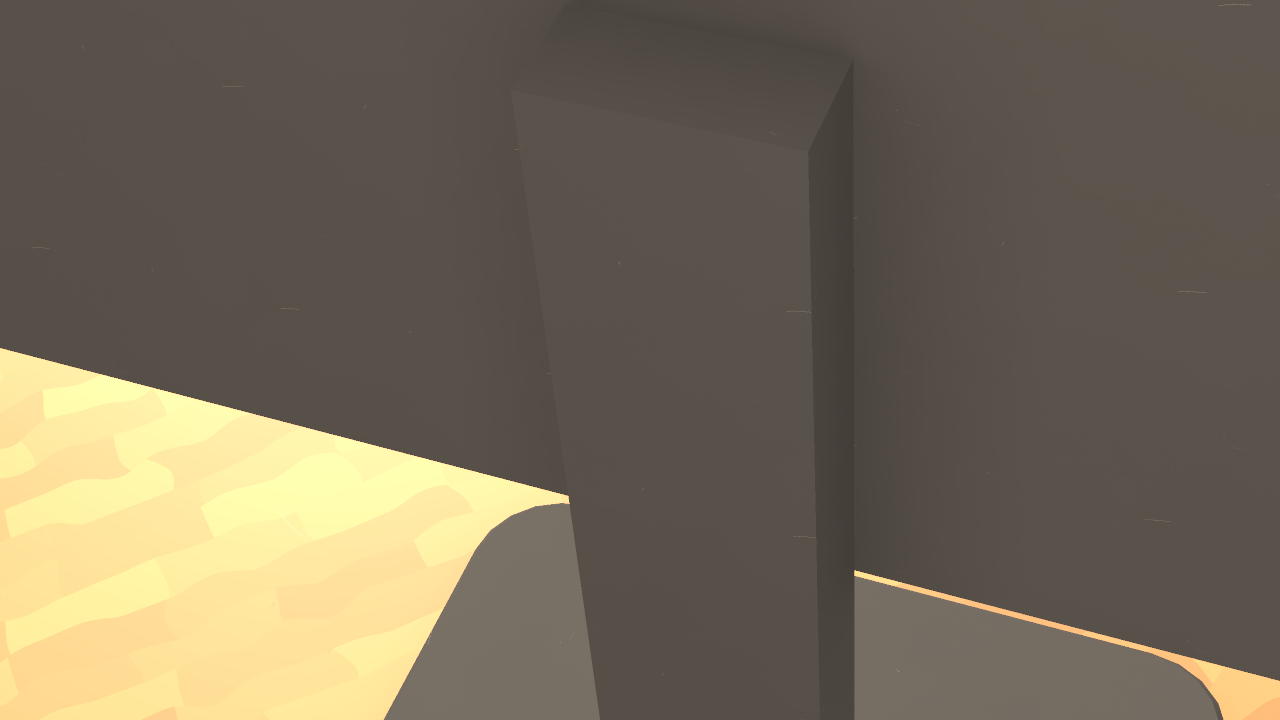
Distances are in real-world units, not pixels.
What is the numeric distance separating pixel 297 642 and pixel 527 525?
0.246 ft

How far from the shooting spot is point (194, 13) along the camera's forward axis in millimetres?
470

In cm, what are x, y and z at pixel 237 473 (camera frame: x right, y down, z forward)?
(-12.5, 3.5, 72.9)

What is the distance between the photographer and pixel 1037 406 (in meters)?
0.461

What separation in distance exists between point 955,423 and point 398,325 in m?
0.127

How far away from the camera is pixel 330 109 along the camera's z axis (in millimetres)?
476

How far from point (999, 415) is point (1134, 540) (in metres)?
0.041

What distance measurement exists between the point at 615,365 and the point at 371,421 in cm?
11.0

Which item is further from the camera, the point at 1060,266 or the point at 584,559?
the point at 584,559

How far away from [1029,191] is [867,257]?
1.56 inches

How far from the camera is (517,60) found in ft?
1.462

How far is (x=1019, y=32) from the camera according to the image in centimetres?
39.6

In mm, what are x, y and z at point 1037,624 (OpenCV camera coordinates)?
(111, 74, 658)

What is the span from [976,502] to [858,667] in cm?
17.2

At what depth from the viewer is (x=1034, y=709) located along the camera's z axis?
0.638m

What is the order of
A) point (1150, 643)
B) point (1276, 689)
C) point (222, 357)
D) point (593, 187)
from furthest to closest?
point (1276, 689), point (222, 357), point (1150, 643), point (593, 187)

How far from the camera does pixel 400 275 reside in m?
0.506

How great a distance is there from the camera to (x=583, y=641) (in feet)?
2.178

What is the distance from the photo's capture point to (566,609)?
2.204 feet

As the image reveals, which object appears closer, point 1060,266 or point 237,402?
point 1060,266

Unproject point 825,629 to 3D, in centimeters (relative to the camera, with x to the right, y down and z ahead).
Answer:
(4.0, 5.8, 50.4)

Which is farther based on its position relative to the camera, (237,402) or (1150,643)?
(237,402)

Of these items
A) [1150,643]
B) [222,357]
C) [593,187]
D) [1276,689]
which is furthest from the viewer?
[1276,689]
